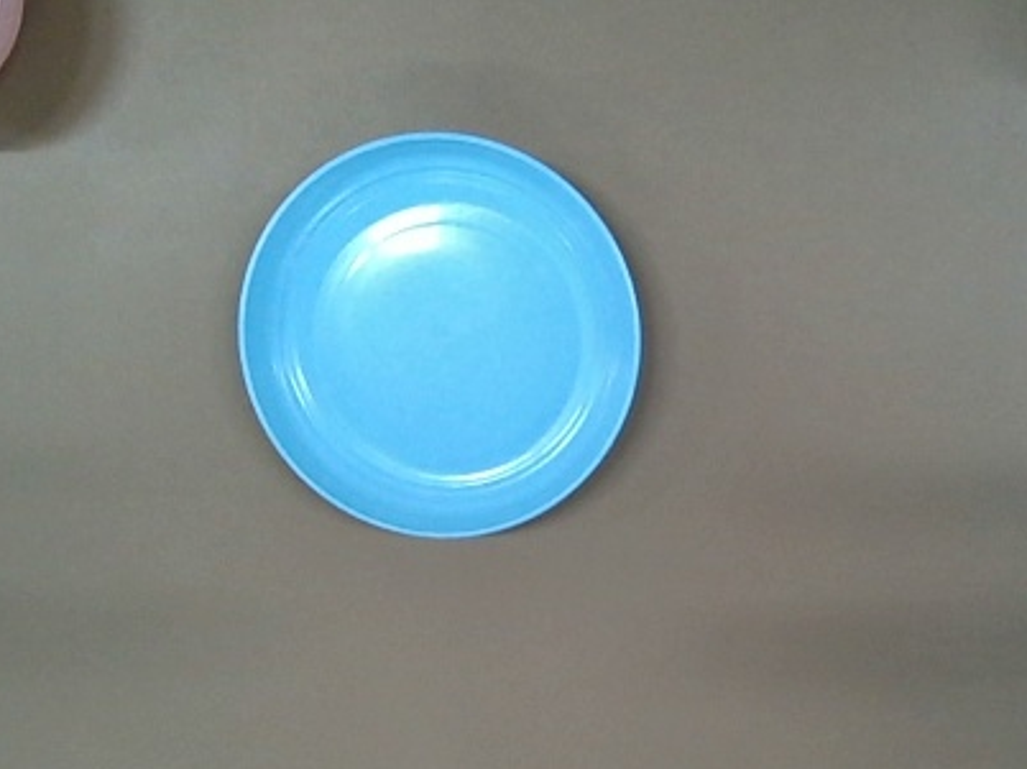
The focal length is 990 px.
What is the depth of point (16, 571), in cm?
54.4
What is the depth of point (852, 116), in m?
0.484
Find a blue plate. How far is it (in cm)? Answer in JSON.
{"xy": [443, 335], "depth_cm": 50.6}
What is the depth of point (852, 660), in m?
0.546
